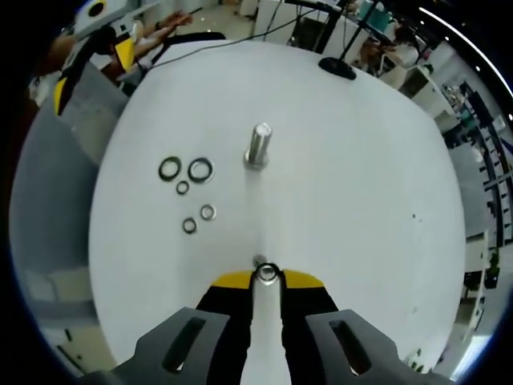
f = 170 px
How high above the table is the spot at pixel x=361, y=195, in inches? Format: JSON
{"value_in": 0.0}
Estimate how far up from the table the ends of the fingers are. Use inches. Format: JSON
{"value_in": 2.4}
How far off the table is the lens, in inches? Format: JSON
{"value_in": 7.7}
